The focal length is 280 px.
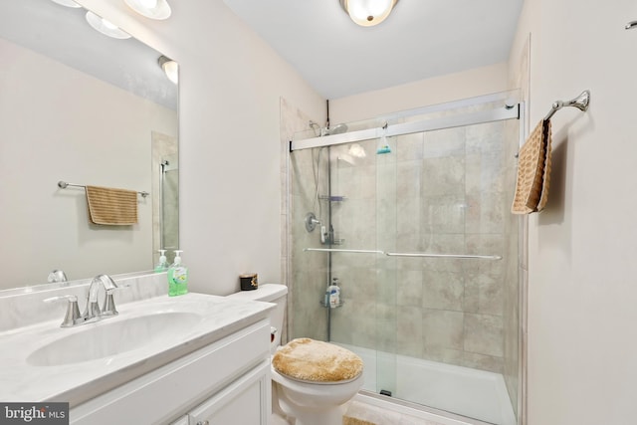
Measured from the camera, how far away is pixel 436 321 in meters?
2.33

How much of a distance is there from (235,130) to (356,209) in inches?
45.8

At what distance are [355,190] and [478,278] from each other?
1.19m

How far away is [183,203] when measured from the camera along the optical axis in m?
1.43

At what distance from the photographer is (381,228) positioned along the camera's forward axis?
7.27 feet

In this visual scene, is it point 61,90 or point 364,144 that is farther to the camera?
point 364,144

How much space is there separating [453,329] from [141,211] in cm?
235

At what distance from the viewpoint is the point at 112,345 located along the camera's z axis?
92 cm

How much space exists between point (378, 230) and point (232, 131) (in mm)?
1297

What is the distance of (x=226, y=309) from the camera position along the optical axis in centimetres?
106

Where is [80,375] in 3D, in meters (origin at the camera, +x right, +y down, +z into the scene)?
(-0.48, 0.33, 0.57)

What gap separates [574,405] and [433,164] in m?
1.72

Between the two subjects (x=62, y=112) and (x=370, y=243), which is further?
(x=370, y=243)

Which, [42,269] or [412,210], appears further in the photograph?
[412,210]

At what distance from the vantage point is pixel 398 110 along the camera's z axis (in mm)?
2609

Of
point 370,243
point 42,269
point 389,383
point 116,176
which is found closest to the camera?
point 42,269

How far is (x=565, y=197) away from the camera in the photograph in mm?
908

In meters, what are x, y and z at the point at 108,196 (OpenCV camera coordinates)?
(-0.85, -0.06, 1.14)

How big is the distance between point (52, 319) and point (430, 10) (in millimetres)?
2389

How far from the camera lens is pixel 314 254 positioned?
2461 millimetres

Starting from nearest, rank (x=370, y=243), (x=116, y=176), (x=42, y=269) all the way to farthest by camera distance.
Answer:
(x=42, y=269) → (x=116, y=176) → (x=370, y=243)

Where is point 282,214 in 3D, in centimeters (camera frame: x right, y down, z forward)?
(-29, 2, 224)

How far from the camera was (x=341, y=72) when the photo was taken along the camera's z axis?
8.00 feet
